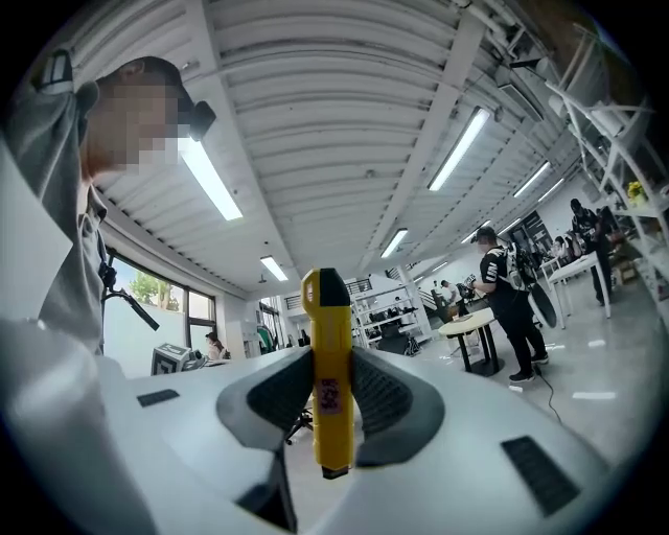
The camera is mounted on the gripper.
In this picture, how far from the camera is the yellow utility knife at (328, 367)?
0.10 meters
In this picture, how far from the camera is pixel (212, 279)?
3.16 meters
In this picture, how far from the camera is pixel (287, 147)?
1.33 meters
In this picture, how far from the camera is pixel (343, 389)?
0.10 meters
